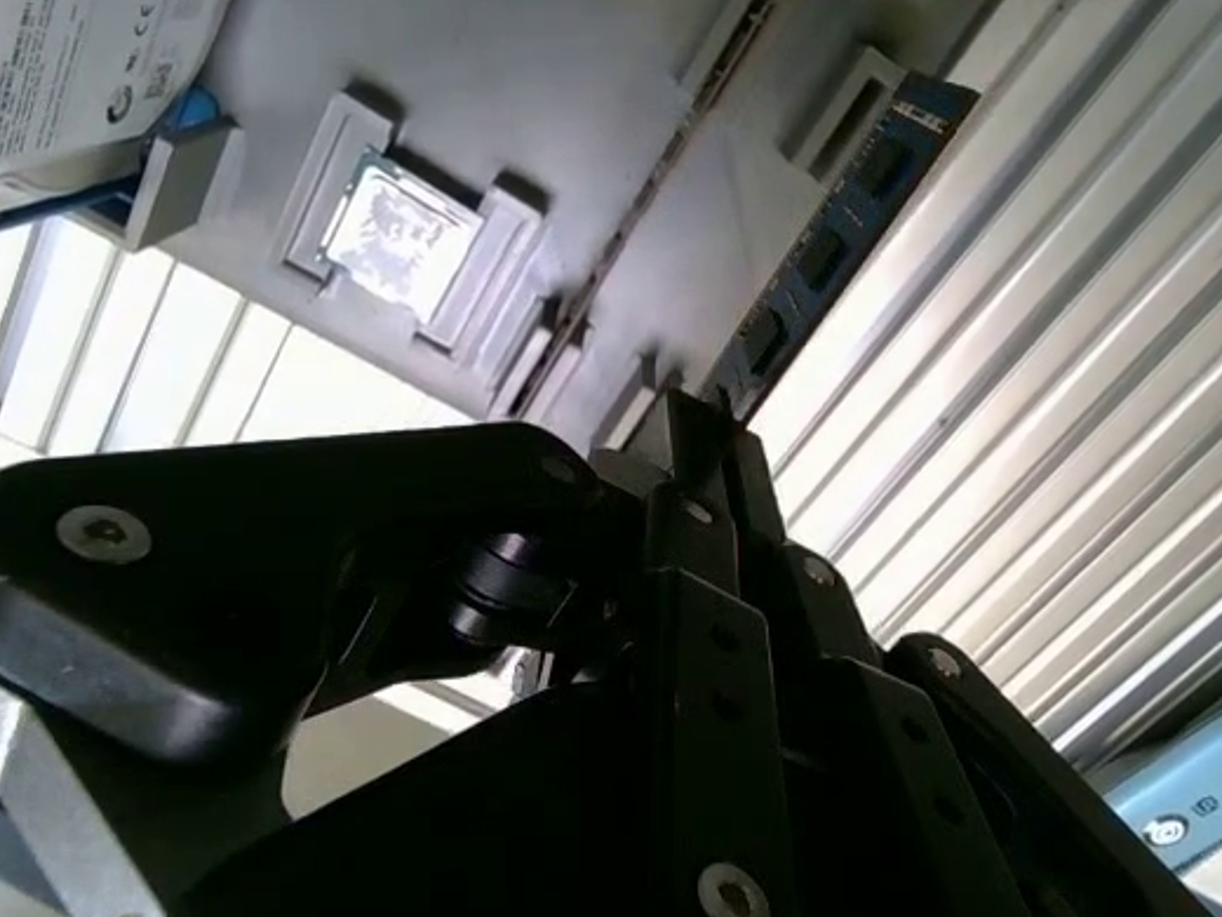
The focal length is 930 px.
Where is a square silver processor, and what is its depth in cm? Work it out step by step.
Location: (403, 238)
Opposite edges: (341, 204), (459, 272)
Size in pixels = √((459 − 341)² + (272 − 204)²) = 136 px
Physical size ≈ 3.7 cm
Depth = focal length × physical size / size in pixels = 930 × 3.7 / 136 = 25.3 cm
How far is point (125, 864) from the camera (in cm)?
6.2
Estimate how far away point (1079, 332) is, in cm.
30.1
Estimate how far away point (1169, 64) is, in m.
0.263
